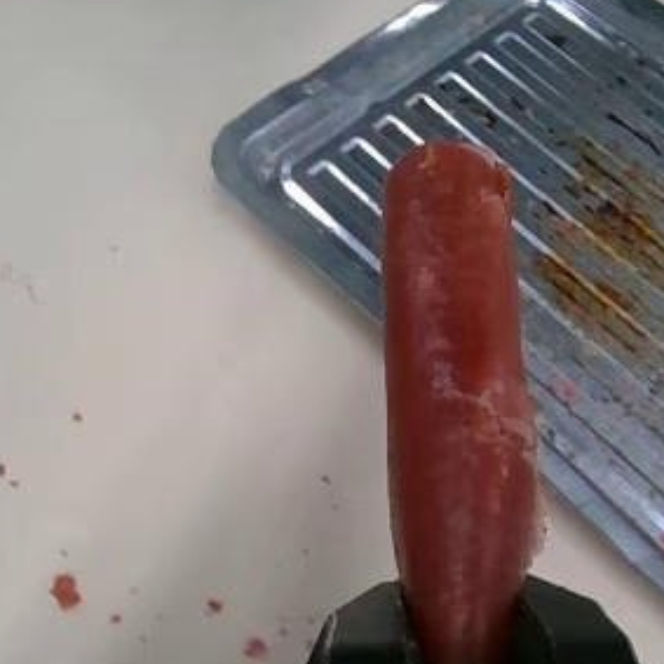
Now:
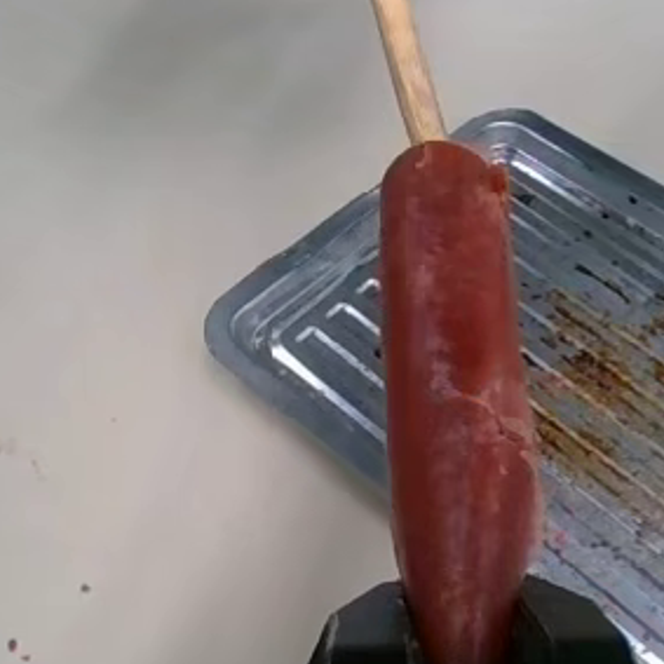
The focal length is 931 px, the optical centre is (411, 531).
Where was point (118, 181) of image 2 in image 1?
[126, 1]
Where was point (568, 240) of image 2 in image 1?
[601, 86]
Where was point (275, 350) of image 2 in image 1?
[286, 184]
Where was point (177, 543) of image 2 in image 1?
[173, 376]
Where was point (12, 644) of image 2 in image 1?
[0, 468]
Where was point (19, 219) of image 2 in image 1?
[21, 36]
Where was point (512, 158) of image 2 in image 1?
out of view
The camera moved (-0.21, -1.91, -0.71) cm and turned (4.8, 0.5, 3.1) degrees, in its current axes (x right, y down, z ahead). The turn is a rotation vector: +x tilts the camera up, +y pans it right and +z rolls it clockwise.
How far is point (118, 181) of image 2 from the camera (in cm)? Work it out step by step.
In image 1: (126, 1)
Lens distortion: too large to triangulate
Depth ≈ 29.6 cm
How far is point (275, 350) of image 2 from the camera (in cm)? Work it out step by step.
In image 1: (286, 184)
Lens distortion: small
Corrected for the turn = (286, 184) rotated by (-4.8, -0.5, -3.1) degrees = (265, 277)
Parallax in y = 277 - 350 = -73 px
Pixels from centre = 277 - 531 = -254 px
Depth = (focal length · move down - pixels from centre · move ahead) / parallax = (931 · (-1.91) - (-254) · (-0.71)) / (-73) = (-1778.21 - 180.34) / (-73) = -1958.55 / (-73) = 26.8 cm
